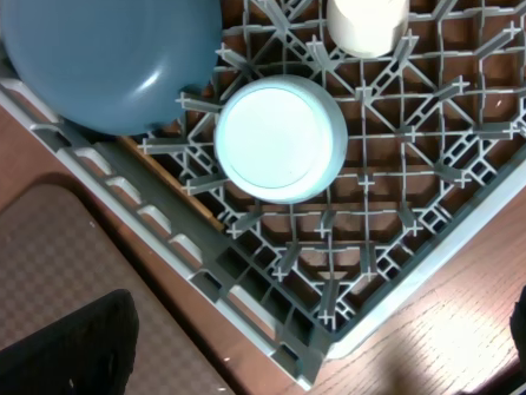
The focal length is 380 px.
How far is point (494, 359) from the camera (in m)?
0.409
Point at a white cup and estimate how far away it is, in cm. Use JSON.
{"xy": [367, 1], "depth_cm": 28.2}
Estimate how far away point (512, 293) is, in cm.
40.0
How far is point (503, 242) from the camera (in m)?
0.395
